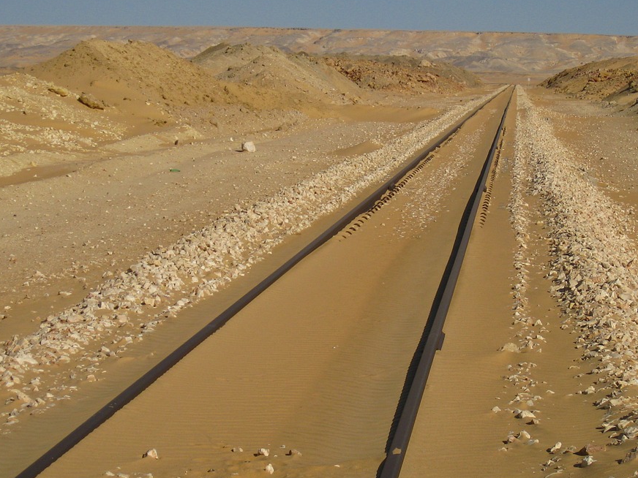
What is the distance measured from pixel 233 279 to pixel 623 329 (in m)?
5.48

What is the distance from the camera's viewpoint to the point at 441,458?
20.9 feet

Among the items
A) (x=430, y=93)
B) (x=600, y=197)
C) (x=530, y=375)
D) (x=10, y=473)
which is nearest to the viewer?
(x=10, y=473)

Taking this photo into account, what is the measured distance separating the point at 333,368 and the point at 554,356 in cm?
240

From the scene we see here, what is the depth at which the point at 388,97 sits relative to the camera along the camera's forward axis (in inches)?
2628

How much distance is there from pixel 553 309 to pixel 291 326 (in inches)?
131

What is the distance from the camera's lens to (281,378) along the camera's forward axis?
8118mm

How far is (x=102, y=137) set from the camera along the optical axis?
93.0 feet

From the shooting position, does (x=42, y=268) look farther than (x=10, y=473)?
Yes

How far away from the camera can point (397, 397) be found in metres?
7.52

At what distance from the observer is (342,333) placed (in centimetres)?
940

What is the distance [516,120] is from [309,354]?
34578 mm

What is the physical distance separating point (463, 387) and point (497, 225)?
7.63 meters

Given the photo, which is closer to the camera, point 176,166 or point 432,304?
point 432,304

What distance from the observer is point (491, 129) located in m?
35.4

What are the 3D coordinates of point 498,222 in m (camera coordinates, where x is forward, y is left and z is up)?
(15.07, -3.50, 0.32)

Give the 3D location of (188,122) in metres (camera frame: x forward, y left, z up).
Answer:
(33.60, 5.52, 4.95)

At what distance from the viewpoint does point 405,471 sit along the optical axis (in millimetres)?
6195

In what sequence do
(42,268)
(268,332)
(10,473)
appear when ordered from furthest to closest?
(42,268) → (268,332) → (10,473)

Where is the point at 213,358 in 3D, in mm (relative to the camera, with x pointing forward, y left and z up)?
(8523, 1133, -1287)

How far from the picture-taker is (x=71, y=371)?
27.0 ft

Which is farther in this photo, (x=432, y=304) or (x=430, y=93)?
(x=430, y=93)

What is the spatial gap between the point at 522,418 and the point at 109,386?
398 cm
